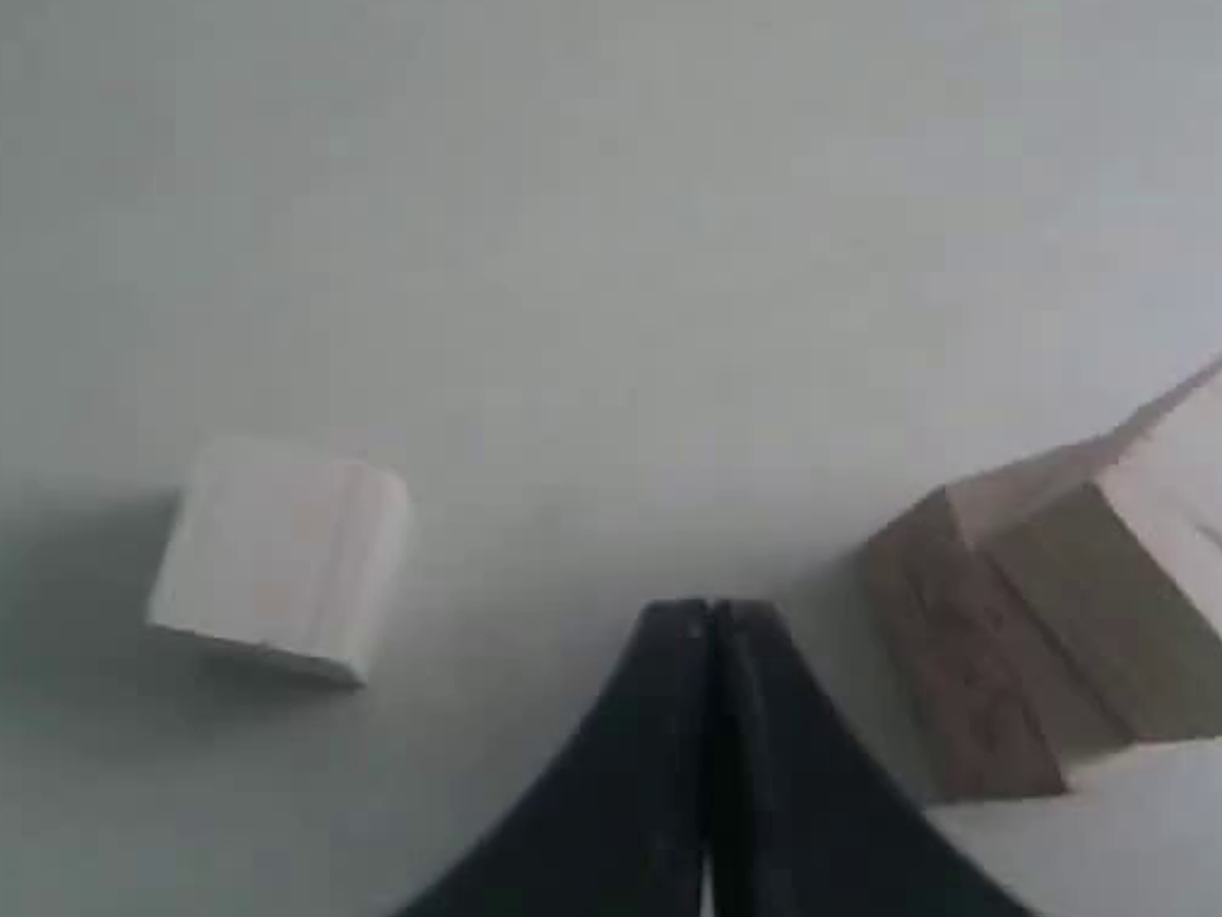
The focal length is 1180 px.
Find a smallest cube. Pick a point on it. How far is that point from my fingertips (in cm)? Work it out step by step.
Where the fingertips would meet: pixel (726, 688), depth ≈ 12.0 cm
Smallest cube: pixel (285, 557), depth ≈ 29.5 cm
Ahead = object depth − fingertip depth = 29.5 − 12.0 = 17.5 cm
Right of the fingertips ≈ -10.7 cm
Down from the fingertips ≈ 1.4 cm
Distance = √(ahead² + right² + down²) = √(17.5² + (-10.7)² + 1.4²) = 20.6 cm
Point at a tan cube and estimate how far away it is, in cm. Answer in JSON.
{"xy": [1177, 576], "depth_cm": 24.5}
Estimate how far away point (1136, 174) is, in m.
0.444
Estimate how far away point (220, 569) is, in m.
0.291
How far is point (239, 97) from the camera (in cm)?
38.9
